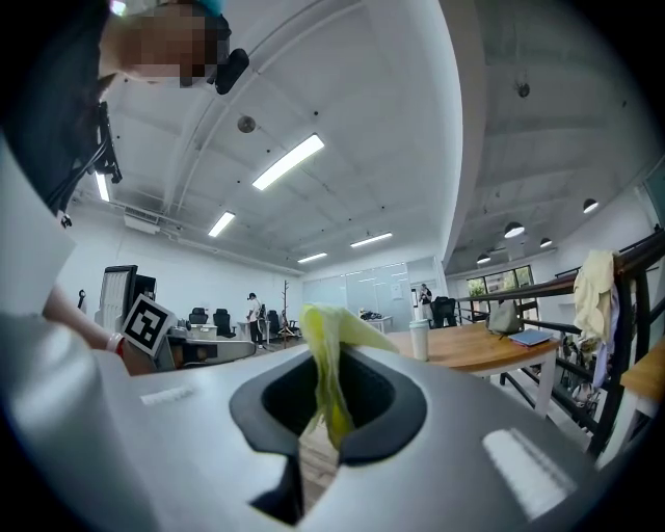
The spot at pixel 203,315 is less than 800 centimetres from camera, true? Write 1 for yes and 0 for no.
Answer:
1
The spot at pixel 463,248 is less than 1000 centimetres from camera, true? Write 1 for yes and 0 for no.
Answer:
1
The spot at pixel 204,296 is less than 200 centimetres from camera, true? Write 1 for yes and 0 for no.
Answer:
0
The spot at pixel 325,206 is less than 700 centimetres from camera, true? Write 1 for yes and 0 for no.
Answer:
1
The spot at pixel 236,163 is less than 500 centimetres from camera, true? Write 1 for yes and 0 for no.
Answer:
1
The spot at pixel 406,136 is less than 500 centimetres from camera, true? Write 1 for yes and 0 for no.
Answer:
1
